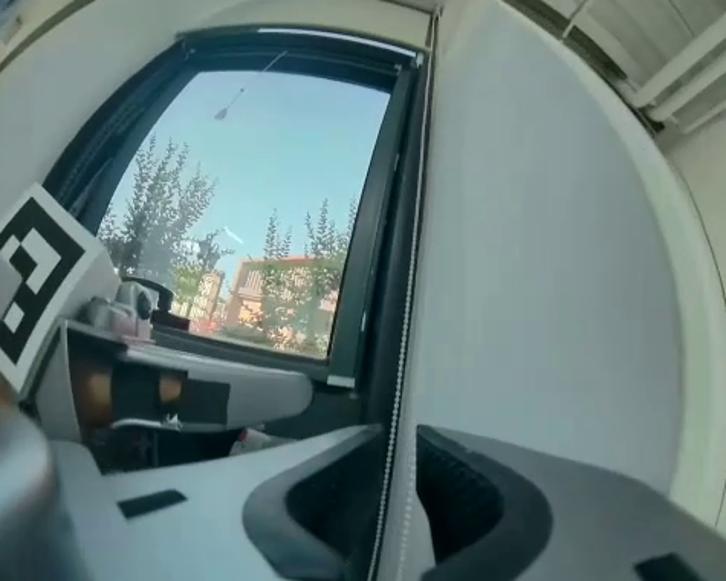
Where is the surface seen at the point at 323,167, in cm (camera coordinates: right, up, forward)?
(-8.3, 24.4, 44.3)

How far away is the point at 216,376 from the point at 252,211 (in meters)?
0.393

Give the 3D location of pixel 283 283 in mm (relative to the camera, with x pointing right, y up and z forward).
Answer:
(-133, 13, 388)

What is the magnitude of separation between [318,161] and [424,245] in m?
0.316

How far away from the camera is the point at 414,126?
354 mm

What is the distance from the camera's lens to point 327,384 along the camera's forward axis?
25.8cm

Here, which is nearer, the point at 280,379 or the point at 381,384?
the point at 280,379

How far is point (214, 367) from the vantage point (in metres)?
0.094

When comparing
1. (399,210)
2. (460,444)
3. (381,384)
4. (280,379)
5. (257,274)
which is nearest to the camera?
(460,444)

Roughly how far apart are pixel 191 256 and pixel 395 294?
0.379m

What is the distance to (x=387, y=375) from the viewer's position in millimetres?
227

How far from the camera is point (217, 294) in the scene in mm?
376

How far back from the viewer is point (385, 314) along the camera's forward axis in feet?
0.819

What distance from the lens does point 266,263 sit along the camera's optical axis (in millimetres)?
393

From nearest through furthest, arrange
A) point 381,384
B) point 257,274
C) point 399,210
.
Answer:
1. point 381,384
2. point 399,210
3. point 257,274

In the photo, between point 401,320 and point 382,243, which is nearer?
point 401,320

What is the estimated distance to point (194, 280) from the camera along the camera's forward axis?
14.87 inches

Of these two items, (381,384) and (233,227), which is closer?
(381,384)

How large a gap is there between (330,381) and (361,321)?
79mm

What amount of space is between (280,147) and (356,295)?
38.1cm

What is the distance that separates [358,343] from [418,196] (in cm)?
21.0

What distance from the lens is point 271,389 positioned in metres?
0.113

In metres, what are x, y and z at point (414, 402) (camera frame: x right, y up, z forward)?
(0.046, -0.103, 0.193)
